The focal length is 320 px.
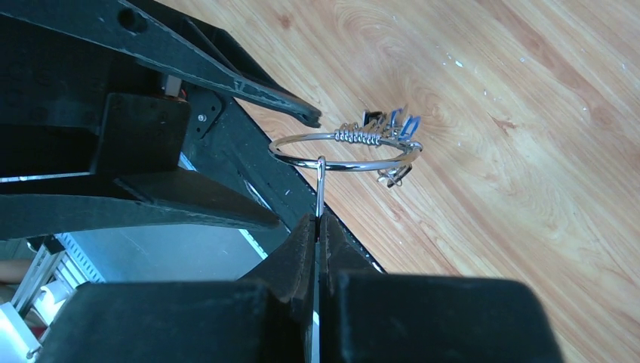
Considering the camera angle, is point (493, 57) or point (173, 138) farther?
point (493, 57)

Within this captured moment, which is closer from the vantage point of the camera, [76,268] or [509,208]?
[509,208]

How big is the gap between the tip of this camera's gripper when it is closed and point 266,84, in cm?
6.5

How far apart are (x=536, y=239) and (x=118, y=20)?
1.244ft

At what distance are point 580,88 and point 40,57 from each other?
0.376m

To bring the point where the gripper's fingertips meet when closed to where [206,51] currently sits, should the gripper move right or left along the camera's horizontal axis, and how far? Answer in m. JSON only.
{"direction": "left", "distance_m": 0.045}

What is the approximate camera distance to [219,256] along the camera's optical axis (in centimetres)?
48.9

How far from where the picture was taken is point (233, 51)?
0.550 ft

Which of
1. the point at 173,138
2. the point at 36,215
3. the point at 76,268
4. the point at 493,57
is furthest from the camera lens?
the point at 76,268

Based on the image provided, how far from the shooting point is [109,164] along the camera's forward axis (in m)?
0.154

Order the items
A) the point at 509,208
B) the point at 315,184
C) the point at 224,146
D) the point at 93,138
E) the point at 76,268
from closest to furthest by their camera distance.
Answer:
the point at 93,138, the point at 509,208, the point at 315,184, the point at 224,146, the point at 76,268

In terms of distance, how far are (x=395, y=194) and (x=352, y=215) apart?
0.194 ft

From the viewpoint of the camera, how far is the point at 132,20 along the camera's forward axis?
11.6 centimetres

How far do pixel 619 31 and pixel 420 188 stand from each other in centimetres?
21.1

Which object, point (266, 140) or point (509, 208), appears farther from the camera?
point (266, 140)

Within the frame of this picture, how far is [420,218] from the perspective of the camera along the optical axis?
0.366 meters

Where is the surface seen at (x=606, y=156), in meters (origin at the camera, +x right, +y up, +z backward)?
(0.261, 0.020, -0.288)

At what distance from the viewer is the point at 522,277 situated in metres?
0.337

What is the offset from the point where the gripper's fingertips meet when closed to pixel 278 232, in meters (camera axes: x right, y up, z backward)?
(-0.045, -0.053, -0.286)

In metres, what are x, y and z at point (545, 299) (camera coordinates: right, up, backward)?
(0.238, -0.125, -0.334)

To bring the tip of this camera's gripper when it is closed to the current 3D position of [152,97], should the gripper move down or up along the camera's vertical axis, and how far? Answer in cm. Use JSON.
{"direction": "up", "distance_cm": 5.8}

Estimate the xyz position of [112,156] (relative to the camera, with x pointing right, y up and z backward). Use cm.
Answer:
(-9.7, 1.1, -15.4)

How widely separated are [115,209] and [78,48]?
0.066 metres

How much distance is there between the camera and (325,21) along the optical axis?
1.169 feet

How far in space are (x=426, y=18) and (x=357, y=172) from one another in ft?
0.574

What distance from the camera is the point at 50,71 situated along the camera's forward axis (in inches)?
4.77

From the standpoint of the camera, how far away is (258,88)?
13.4 cm
